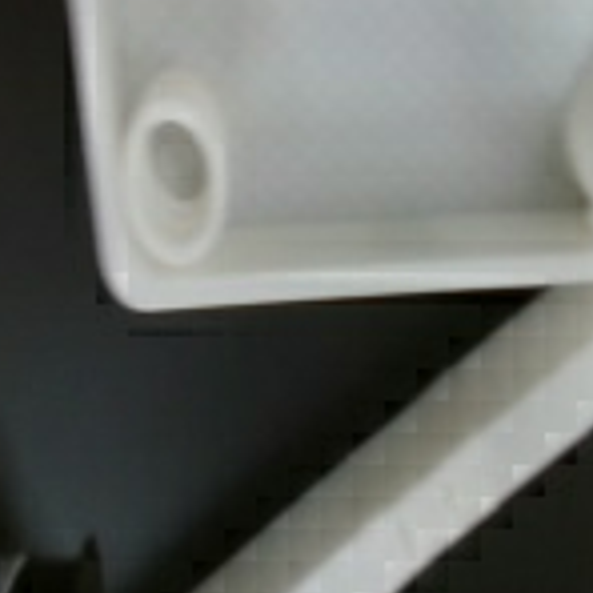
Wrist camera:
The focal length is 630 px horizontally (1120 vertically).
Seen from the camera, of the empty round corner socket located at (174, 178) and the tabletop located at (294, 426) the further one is the tabletop.
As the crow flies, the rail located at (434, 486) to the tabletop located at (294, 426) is 6.1 cm.
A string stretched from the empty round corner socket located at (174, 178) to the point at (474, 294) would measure 12.4 cm.
